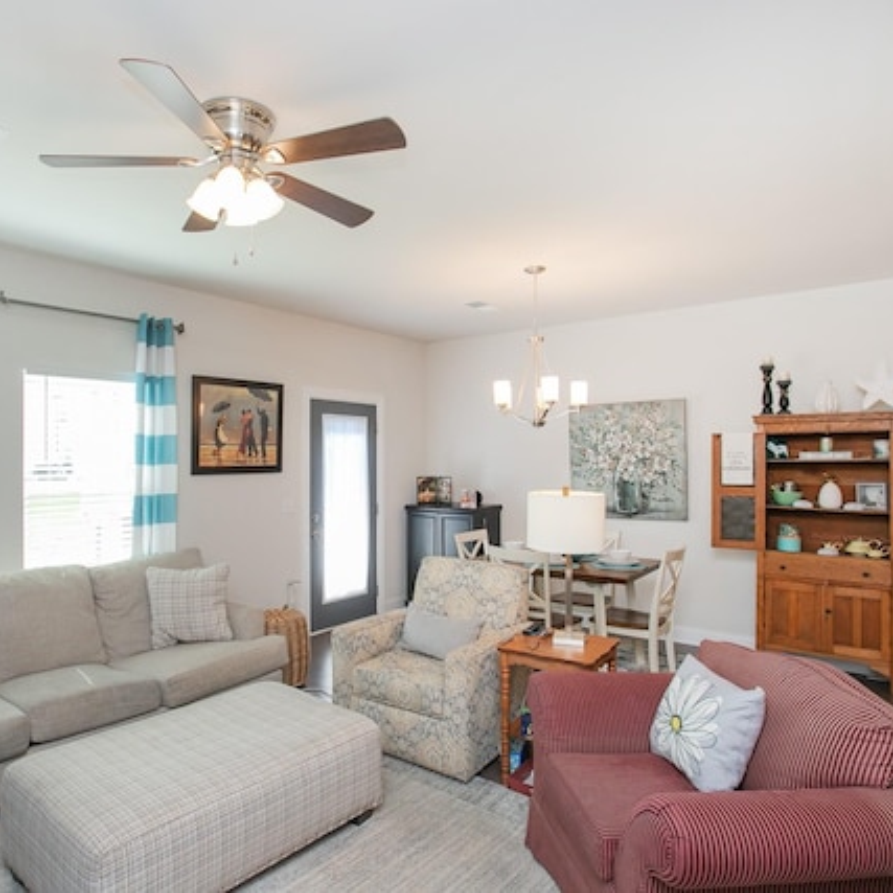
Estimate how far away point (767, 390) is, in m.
4.60
